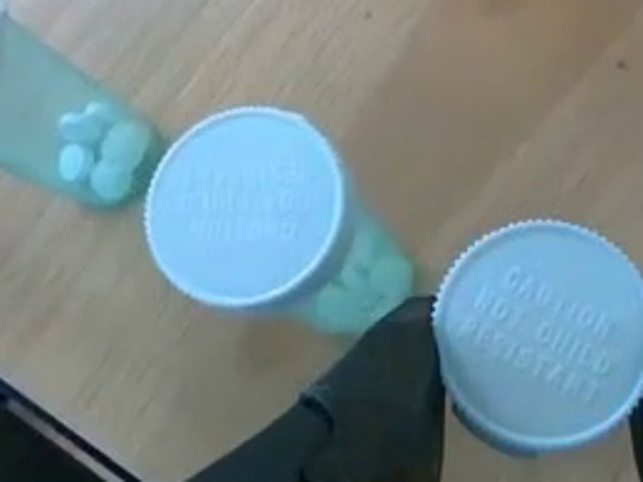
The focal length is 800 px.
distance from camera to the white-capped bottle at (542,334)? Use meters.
0.090 meters
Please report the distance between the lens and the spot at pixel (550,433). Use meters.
0.088 meters
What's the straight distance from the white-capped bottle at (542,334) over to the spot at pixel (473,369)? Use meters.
0.009 meters
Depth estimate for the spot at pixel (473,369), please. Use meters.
0.091 meters
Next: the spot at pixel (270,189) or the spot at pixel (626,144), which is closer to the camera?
the spot at pixel (270,189)
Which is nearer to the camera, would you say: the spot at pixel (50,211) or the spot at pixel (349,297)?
the spot at pixel (349,297)
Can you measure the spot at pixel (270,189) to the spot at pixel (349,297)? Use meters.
0.036 meters
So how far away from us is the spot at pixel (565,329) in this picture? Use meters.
0.090 meters
